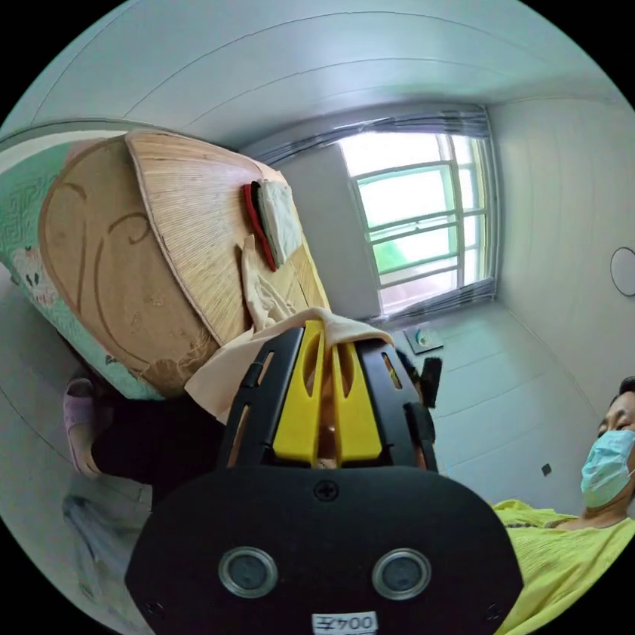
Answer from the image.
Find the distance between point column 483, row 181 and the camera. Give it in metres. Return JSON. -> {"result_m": 2.07}
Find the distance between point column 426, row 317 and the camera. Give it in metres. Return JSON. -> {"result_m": 3.20}
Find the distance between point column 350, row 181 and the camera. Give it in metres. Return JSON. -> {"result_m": 2.24}
